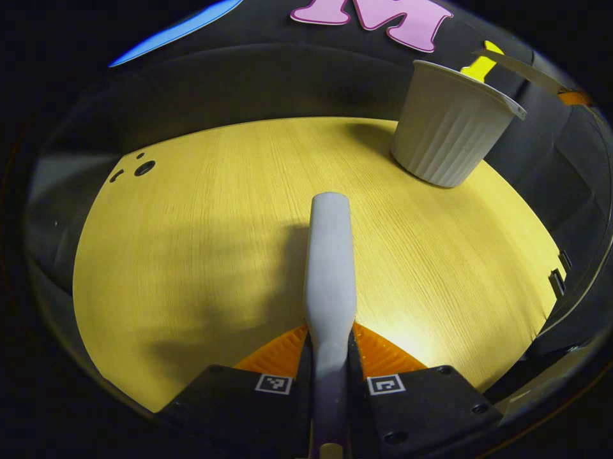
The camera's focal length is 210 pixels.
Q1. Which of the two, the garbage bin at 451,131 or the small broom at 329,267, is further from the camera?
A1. The garbage bin.

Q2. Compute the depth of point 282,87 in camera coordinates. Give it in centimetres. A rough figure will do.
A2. Approx. 34 cm.

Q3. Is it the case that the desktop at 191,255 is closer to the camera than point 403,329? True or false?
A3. False.

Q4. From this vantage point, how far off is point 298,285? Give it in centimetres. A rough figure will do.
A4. Approx. 21 cm.

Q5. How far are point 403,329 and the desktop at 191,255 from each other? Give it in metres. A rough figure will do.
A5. Approx. 0.26 m.

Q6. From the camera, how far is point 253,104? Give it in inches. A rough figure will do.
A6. Approx. 15 in.

